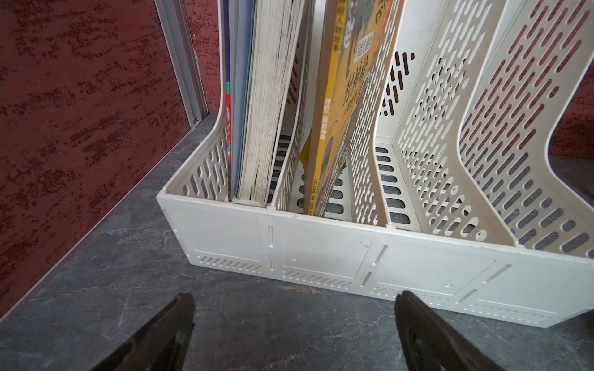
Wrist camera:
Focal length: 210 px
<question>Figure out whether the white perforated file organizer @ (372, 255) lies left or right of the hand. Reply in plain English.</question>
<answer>With the gripper as reference, the white perforated file organizer sits to the right.</answer>
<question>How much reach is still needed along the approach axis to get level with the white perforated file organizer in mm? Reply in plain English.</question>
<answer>The forward distance from the fingertips along the tool axis to the white perforated file organizer is 53 millimeters.</answer>
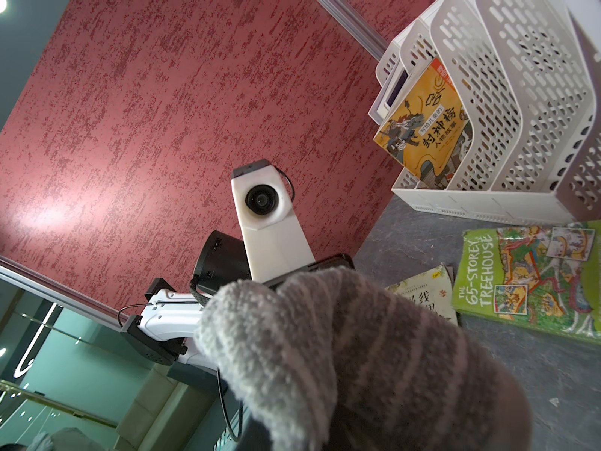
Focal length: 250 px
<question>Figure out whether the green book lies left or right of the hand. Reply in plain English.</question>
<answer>With the gripper as reference, the green book sits to the right.</answer>
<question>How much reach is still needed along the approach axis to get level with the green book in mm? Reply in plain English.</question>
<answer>The forward distance from the fingertips along the tool axis to the green book is 185 millimeters.</answer>
